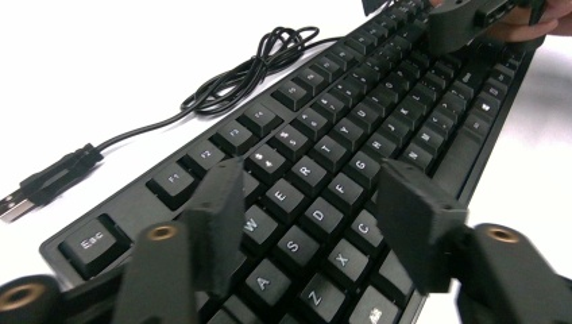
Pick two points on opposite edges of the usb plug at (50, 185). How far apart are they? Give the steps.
Actual size ≈ 1.3 cm
Edges: (41, 171), (56, 195)
Size in pixels = √((56 − 41)² + (195 − 171)²) = 28 px
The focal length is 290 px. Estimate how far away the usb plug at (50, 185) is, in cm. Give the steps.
Depth = focal length × actual size ÷ size in pixels = 290 × 1.3 ÷ 28 = 13.5 cm
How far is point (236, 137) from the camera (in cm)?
14.8
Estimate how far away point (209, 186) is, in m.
0.08
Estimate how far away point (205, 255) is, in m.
0.07
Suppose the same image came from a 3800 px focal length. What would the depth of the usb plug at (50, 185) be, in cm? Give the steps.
Depth = focal length × actual size ÷ size in pixels = 3800 × 1.3 ÷ 28 = 176.4 cm
